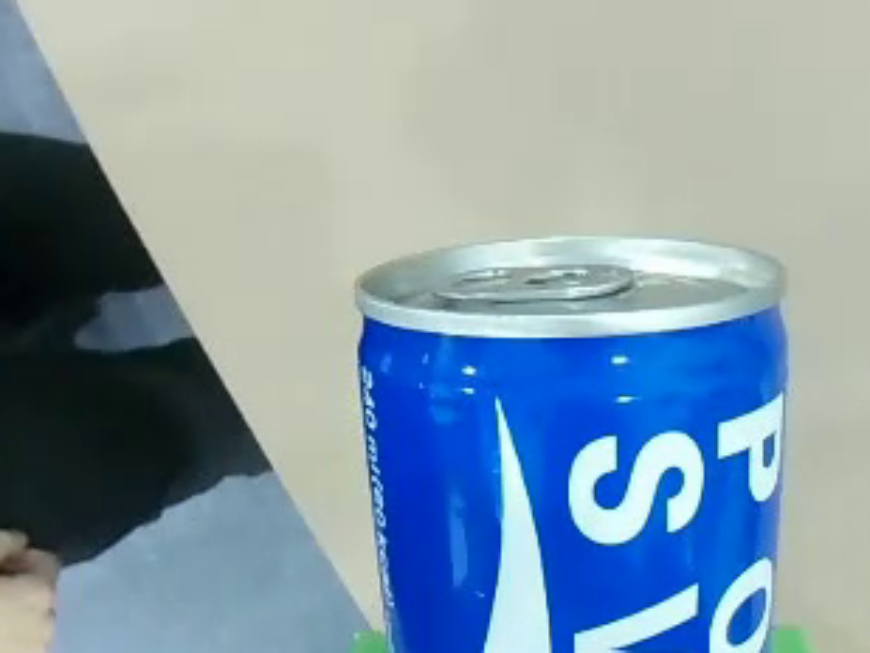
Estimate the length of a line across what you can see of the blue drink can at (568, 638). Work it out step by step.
Actual size ≈ 4.4 cm
Edges: (393, 643), (768, 633)
Apparent size = √((768 − 393)² + (643 − 633)²) = 375 px
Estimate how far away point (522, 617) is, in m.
0.106
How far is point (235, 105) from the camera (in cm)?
41.4
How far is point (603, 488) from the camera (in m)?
0.102
